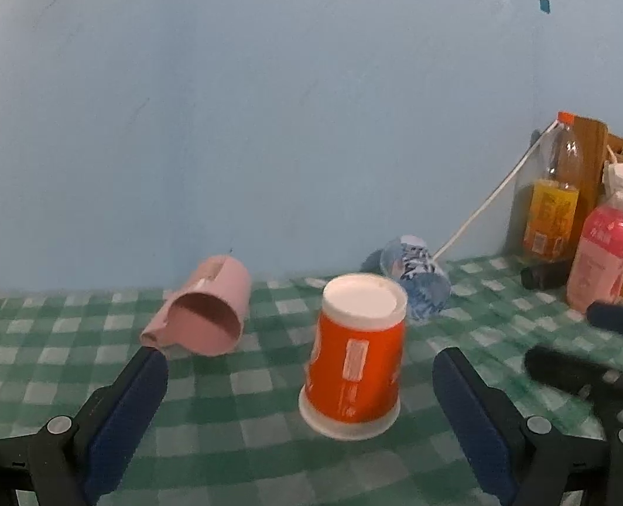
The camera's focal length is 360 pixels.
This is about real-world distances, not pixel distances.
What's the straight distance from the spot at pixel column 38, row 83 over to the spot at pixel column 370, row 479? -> 53.3 cm
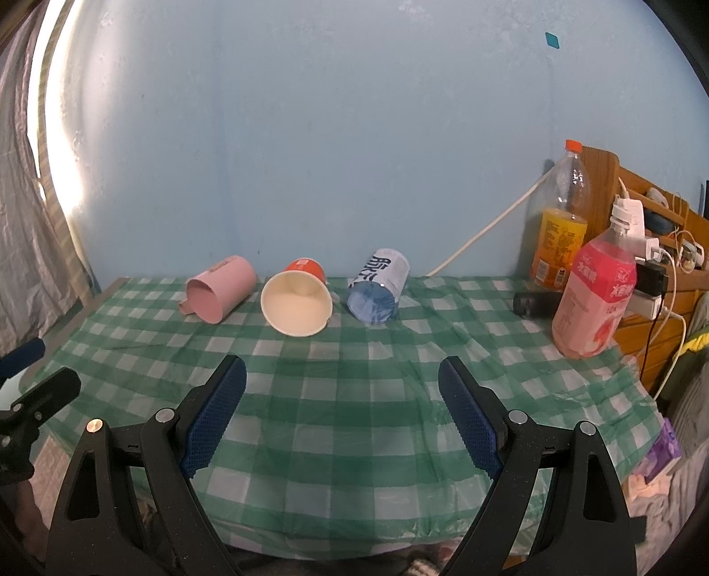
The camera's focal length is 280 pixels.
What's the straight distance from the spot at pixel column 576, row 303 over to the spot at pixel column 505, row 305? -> 14.0 cm
